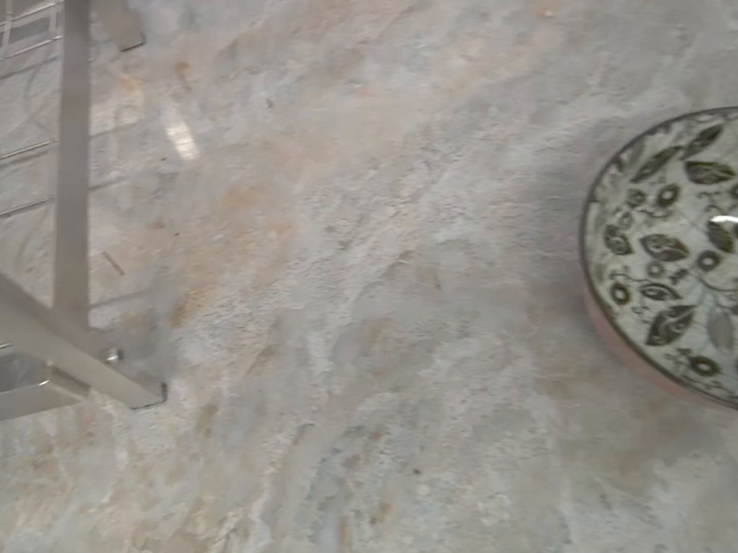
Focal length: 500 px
[request] What depth would a depth sensor at the camera report for pixel column 397, row 477?
[A] 232 millimetres [B] 1000 millimetres [C] 112 millimetres [D] 482 millimetres
[reply] [A] 232 millimetres
[request] What depth would a depth sensor at the camera report for pixel column 202, row 191?
[A] 311 millimetres [B] 166 millimetres
[reply] [A] 311 millimetres
[request] How far into the scene is pixel column 230, row 255, counting from the camera?
[A] 290 millimetres [B] 140 millimetres
[reply] [A] 290 millimetres
